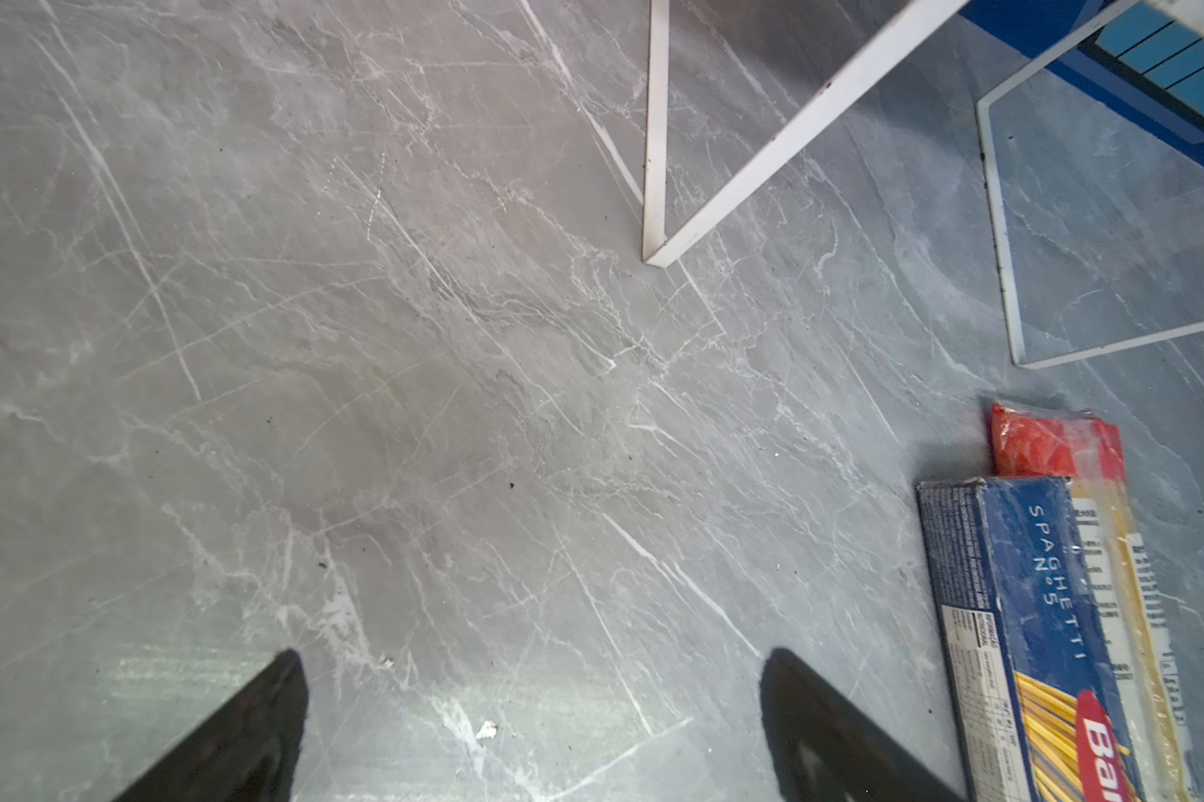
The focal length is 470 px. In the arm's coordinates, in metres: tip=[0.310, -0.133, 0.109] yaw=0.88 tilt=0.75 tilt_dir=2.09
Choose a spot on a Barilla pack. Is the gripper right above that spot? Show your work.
Barilla pack: at (1029, 615)
Where the gripper would land: (451, 607)
Error right in the picture ≈ 0.272 m
Error up in the picture ≈ -0.012 m
Picture right, in the arm's axes = (cos(yaw), sin(yaw)) = (cos(0.88), sin(0.88)) = (0.637, 0.771)
Picture up, in the arm's axes = (-sin(yaw), cos(yaw)) = (-0.771, 0.637)
Move = error right × picture right + error up × picture up = 0.272 × (0.637, 0.771) + (-0.012) × (-0.771, 0.637) = (0.183, 0.202) m
Goal = tip + move = (0.310, -0.133) + (0.183, 0.202) = (0.493, 0.069) m
Distance to move = √(0.183² + 0.202²) = 0.273 m
Lined up (within 0.02 m)? 0.273 ≥ 0.02, so no
